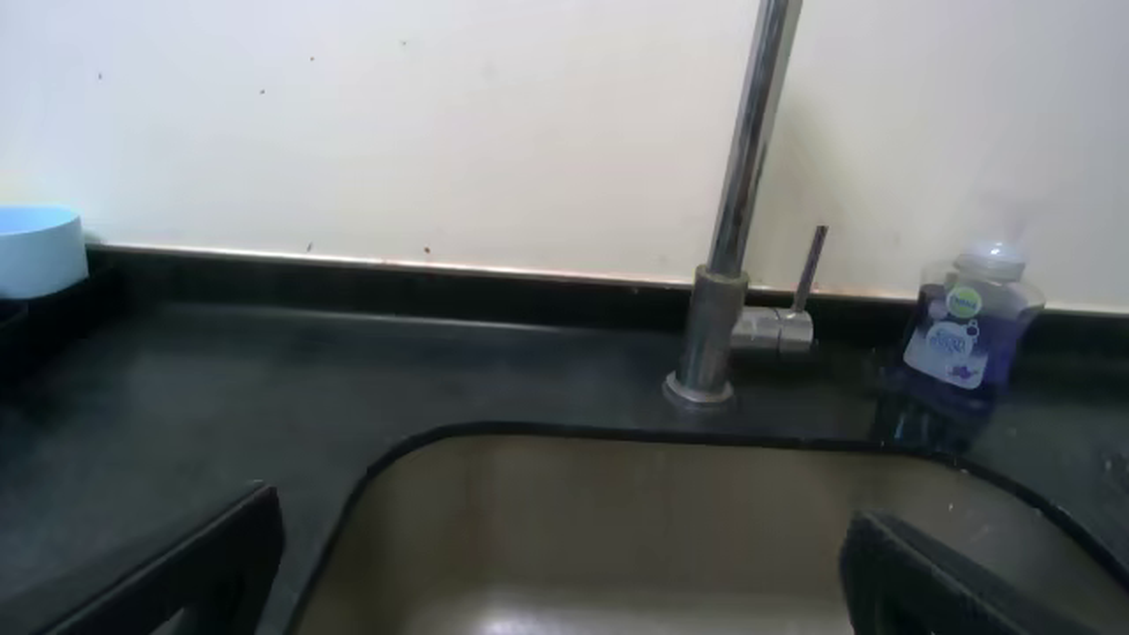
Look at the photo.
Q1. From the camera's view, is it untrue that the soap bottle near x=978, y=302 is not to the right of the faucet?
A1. yes

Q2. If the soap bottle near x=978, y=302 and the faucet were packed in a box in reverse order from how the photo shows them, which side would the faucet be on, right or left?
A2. right

